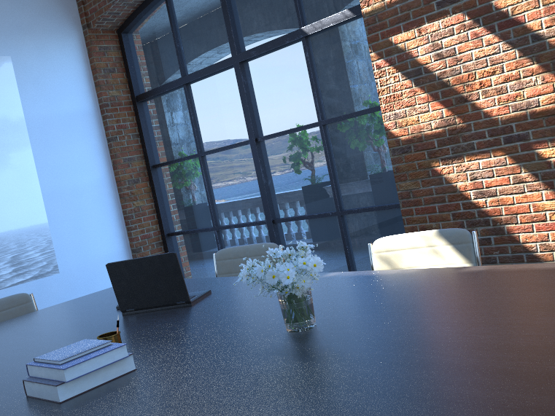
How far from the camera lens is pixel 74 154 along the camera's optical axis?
710 cm

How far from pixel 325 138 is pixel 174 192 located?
93.3 inches

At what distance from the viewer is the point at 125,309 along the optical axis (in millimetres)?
3199

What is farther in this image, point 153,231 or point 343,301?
point 153,231

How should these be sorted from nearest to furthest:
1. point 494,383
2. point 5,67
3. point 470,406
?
point 470,406 < point 494,383 < point 5,67

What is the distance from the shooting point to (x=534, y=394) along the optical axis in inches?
54.2

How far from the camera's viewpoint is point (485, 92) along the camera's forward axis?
436 centimetres

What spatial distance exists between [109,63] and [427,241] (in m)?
5.33

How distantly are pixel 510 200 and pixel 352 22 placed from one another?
2091 mm

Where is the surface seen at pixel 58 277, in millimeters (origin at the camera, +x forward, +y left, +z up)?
(6799, 2342, -750)

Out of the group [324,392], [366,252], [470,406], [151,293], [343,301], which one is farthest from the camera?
[366,252]

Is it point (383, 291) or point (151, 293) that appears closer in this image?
point (383, 291)

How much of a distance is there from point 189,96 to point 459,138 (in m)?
3.40

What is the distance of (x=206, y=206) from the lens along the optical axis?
719 centimetres

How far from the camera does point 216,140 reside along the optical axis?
6877mm

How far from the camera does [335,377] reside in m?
1.71

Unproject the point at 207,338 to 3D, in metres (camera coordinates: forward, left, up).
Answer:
(2.40, 0.26, -0.49)

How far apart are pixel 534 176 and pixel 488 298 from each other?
231 centimetres

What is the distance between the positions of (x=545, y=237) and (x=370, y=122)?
184 cm

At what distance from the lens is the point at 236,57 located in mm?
6376

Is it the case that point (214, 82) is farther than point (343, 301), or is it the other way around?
point (214, 82)

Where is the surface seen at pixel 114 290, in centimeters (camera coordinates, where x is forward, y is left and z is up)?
(318, 81, -41)

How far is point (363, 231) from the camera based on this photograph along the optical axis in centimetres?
582
